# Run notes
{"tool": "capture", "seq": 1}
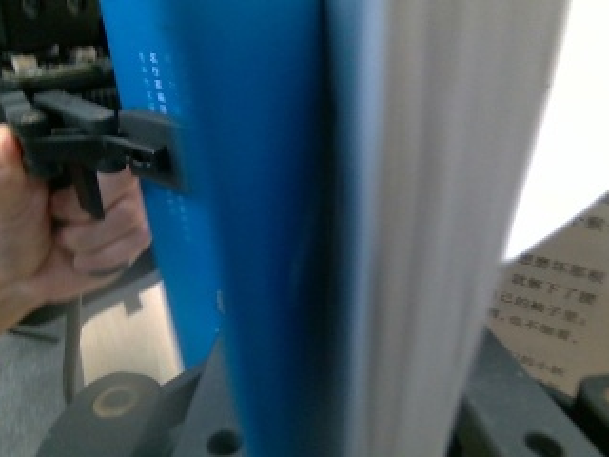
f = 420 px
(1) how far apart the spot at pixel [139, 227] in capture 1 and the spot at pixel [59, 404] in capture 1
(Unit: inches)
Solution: 57.4 inches
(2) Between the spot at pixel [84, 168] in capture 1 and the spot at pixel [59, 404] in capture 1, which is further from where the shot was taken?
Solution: the spot at pixel [59, 404] in capture 1
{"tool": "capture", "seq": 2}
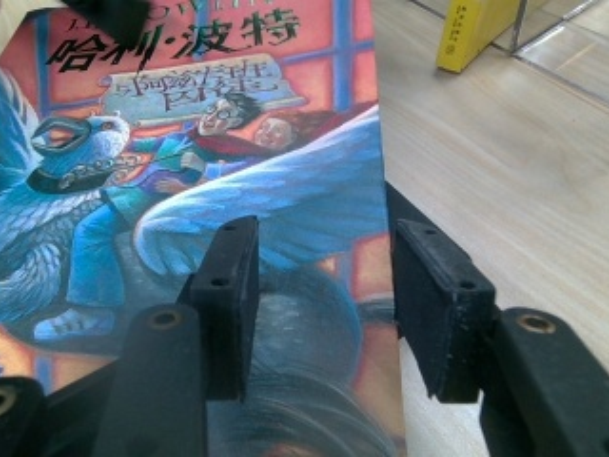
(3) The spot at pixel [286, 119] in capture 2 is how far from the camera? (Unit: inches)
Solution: 4.9 inches
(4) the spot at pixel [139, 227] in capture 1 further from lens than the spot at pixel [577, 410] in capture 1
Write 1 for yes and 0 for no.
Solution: 1
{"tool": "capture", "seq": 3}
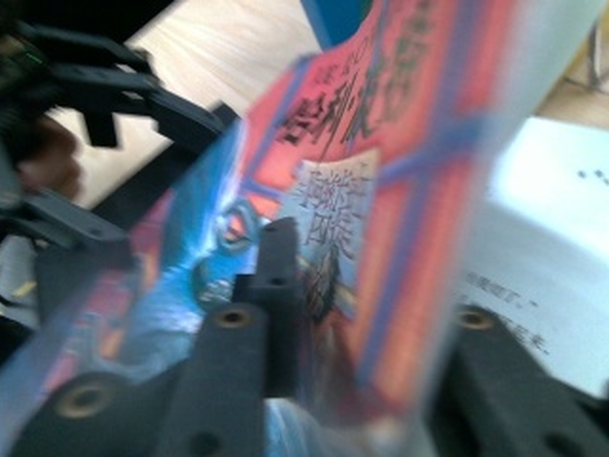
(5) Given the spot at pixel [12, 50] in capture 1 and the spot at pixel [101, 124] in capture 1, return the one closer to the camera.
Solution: the spot at pixel [101, 124] in capture 1
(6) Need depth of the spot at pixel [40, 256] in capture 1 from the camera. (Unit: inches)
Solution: 8.1 inches
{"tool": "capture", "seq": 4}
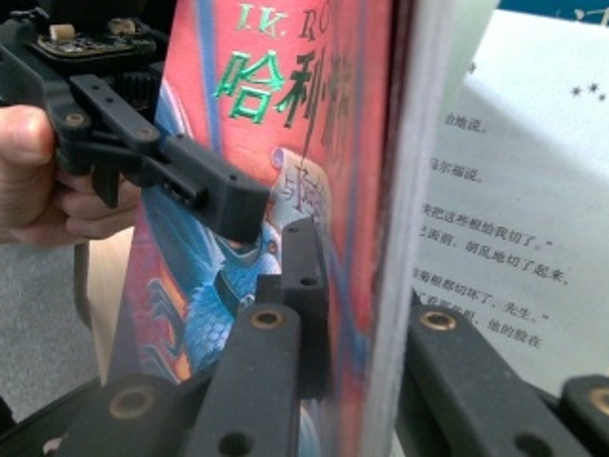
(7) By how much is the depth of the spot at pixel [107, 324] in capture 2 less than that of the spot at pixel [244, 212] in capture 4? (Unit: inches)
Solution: 1.8 inches
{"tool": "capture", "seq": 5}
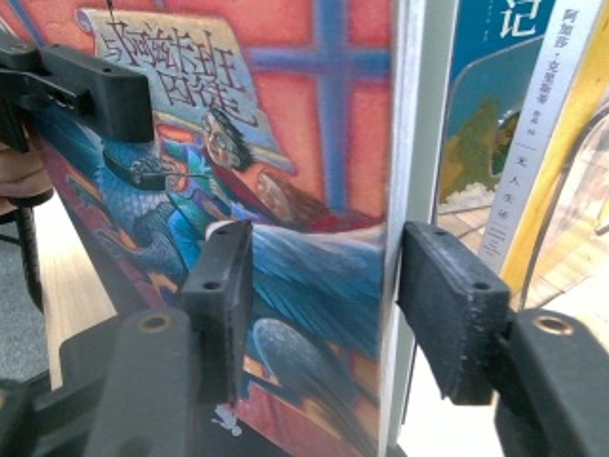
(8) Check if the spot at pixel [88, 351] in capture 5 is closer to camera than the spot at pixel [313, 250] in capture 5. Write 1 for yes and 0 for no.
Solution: 0
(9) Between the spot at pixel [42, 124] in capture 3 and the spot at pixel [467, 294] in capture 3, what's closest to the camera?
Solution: the spot at pixel [467, 294] in capture 3
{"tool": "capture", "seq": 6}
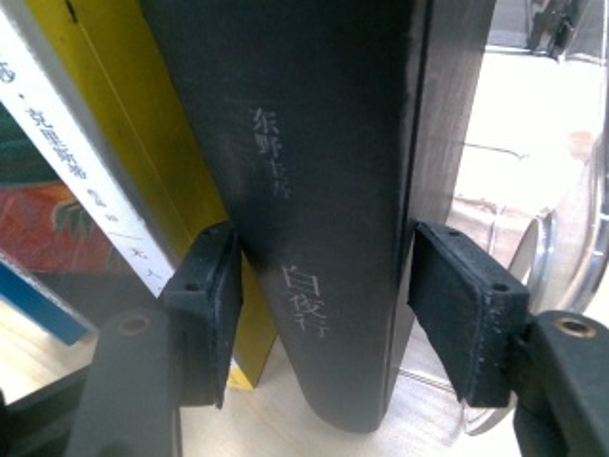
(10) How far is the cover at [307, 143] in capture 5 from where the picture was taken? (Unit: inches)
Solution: 4.0 inches
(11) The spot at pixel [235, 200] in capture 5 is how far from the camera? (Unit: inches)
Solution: 4.9 inches
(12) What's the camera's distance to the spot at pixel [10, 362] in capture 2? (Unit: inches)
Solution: 3.7 inches
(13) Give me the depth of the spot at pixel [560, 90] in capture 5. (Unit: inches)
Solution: 6.0 inches
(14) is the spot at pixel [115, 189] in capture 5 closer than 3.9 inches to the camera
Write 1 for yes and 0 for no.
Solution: 0
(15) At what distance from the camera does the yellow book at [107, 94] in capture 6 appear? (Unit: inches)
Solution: 2.8 inches
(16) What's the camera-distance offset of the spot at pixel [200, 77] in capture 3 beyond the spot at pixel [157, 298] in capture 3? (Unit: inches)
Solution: 7.6 inches
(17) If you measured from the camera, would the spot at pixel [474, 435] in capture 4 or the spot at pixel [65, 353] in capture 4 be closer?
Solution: the spot at pixel [474, 435] in capture 4
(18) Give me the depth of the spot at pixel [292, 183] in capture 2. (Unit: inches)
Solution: 4.2 inches
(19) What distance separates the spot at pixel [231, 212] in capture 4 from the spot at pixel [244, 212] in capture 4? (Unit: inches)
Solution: 0.2 inches
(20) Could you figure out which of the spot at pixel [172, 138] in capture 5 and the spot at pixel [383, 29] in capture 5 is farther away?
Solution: the spot at pixel [172, 138] in capture 5
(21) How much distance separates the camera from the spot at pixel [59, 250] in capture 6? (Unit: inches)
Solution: 5.3 inches
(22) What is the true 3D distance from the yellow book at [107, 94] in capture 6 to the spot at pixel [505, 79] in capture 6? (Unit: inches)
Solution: 13.1 inches
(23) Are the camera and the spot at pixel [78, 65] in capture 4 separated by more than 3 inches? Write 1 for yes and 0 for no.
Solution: 1
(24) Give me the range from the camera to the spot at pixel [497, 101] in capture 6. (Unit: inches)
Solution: 12.3 inches
